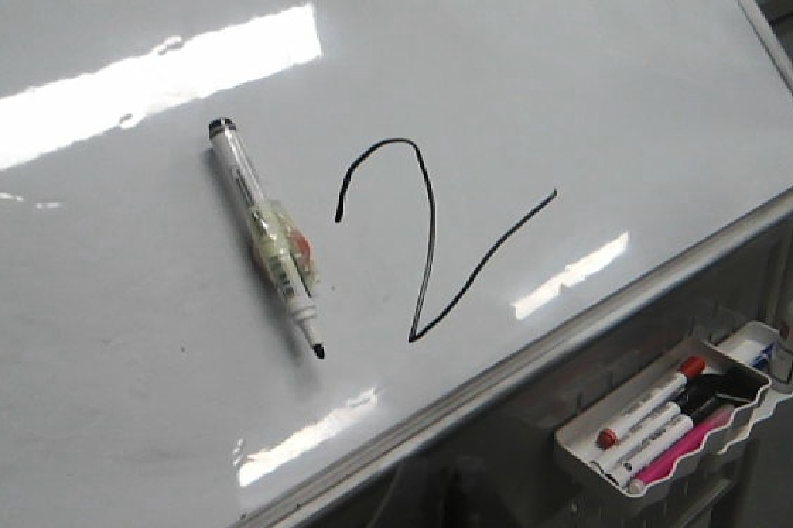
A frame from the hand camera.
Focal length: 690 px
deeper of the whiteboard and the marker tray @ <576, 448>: the marker tray
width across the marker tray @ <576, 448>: 9.3cm
